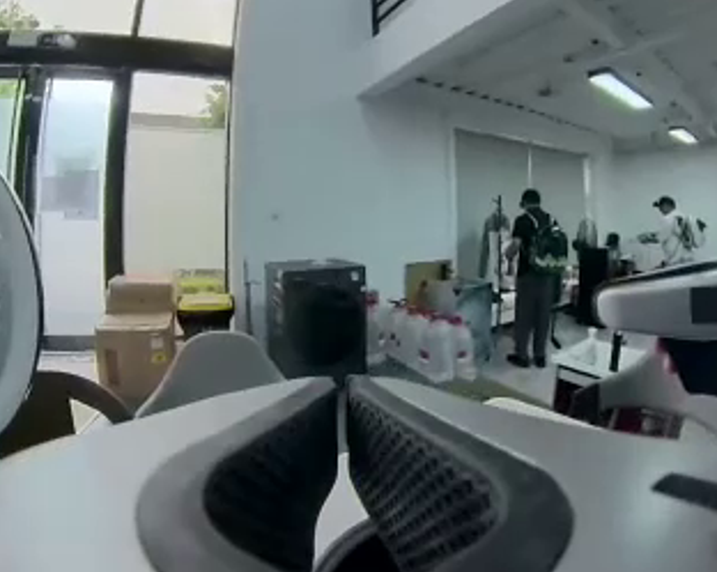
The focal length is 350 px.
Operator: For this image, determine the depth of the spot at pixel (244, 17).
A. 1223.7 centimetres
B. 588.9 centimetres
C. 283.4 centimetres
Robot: C
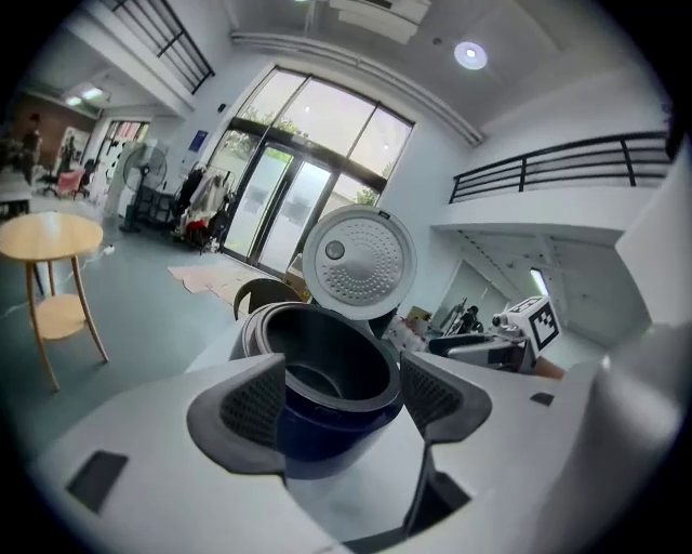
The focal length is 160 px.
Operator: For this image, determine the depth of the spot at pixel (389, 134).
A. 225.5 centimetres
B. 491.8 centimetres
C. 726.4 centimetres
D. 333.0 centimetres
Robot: D
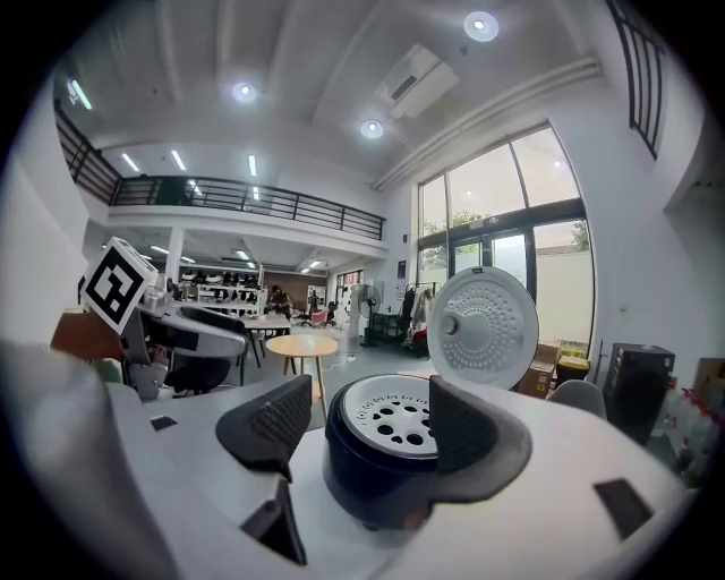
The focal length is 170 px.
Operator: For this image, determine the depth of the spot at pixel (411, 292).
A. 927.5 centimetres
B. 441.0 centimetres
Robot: B
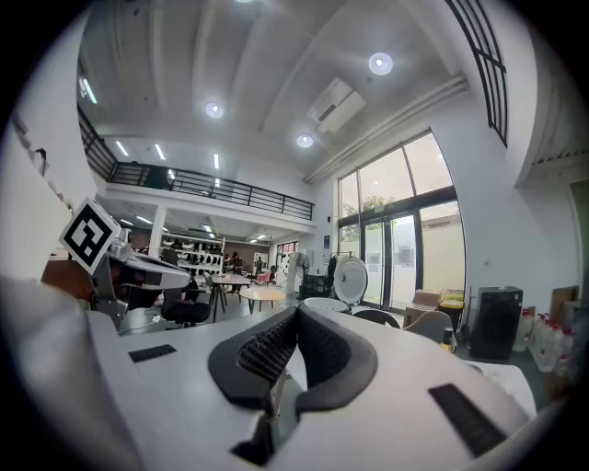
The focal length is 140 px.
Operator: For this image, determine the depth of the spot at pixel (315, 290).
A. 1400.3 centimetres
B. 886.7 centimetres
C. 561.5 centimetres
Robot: C
